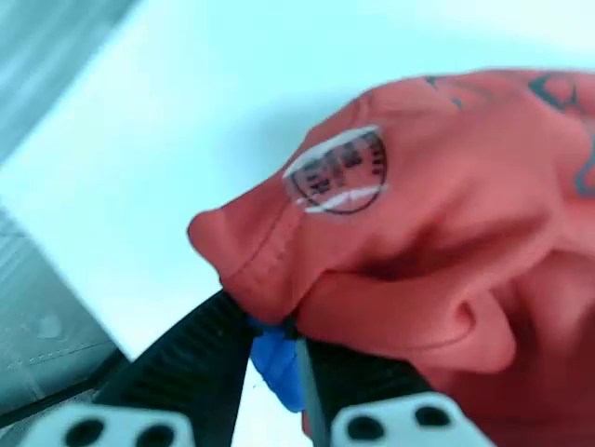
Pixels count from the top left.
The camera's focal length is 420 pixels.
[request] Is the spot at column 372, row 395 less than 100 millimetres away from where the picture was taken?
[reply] Yes
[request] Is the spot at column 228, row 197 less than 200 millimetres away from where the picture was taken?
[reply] No
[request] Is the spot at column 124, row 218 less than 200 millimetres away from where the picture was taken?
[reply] No
